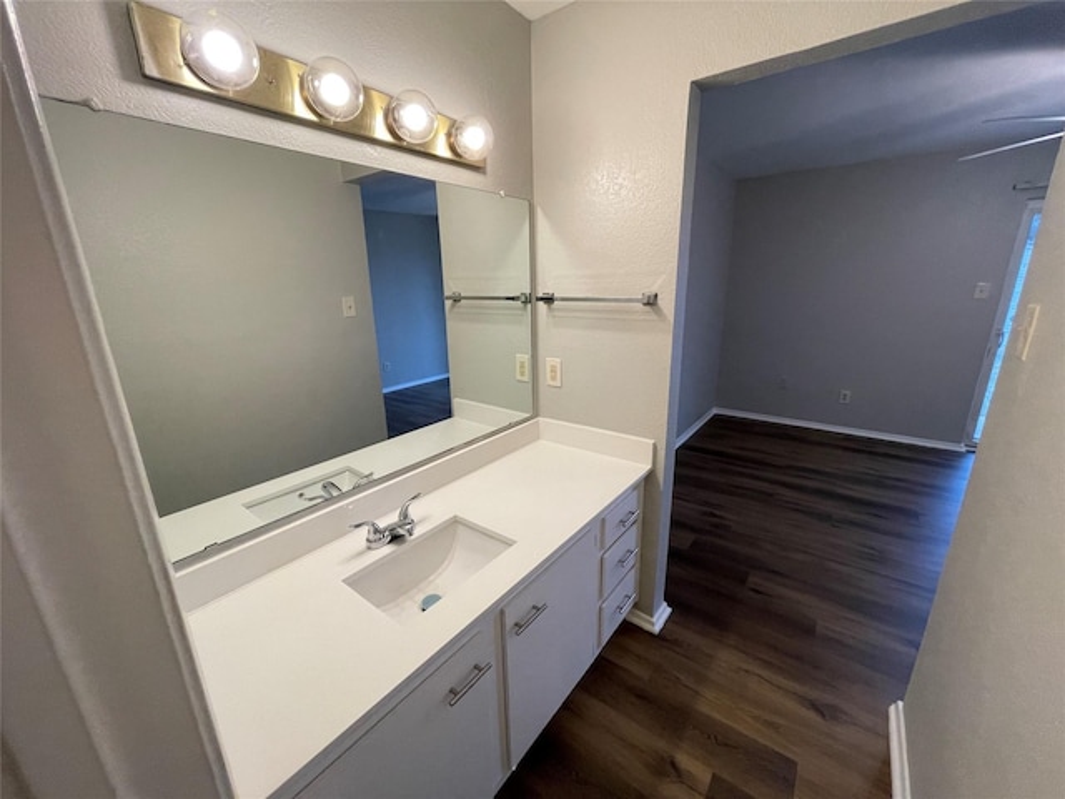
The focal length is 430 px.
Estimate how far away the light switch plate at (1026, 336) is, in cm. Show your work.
Edge pixels: (1034, 303), (1020, 360)
Actual size ≈ 13.1 cm
Size in the image = √((1034 − 1020)² + (360 − 303)²) = 59 px
Depth = focal length × actual size / size in the image = 430 × 13.1 / 59 = 95.5 cm
